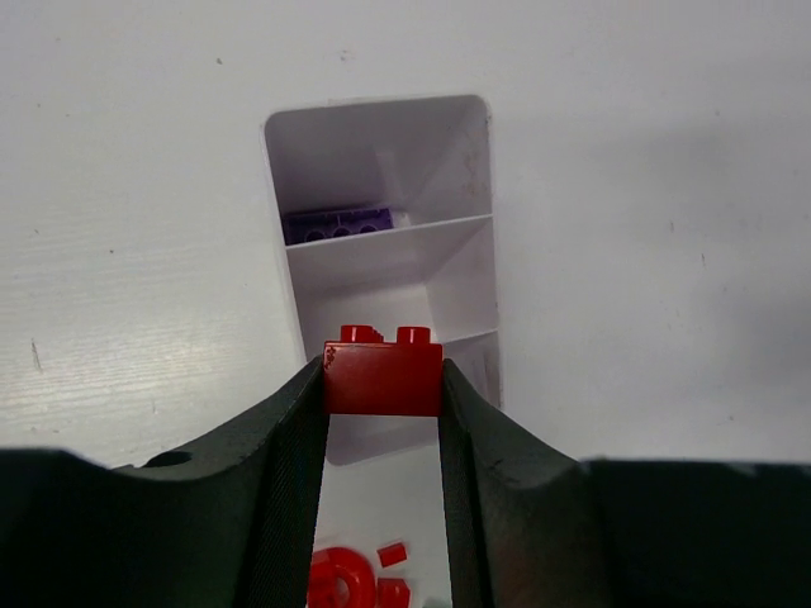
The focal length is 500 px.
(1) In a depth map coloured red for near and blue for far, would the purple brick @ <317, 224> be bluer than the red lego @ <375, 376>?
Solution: Yes.
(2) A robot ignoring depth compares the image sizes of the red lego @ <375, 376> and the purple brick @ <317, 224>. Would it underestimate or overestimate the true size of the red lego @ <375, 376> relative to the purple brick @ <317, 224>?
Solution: Overestimate.
